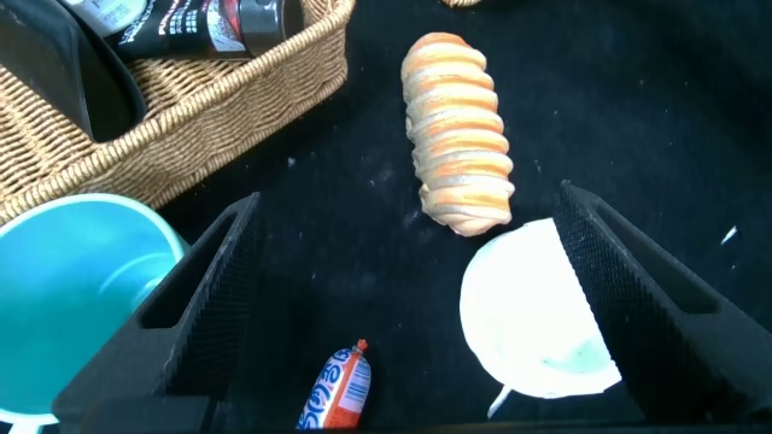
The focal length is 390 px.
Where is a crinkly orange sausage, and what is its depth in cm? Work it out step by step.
Pixel: (338, 388)
Endpoints: (317, 378), (366, 400)
Size in pixels = sqrt((366 - 317)^2 + (400 - 378)^2) = 54 px
True size: about 2.7 cm
Depth = focal length * true size / size in pixels = 390 * 2.7 / 54 = 19.5 cm
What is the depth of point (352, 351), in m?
0.209
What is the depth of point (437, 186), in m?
0.233
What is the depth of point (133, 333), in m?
0.072
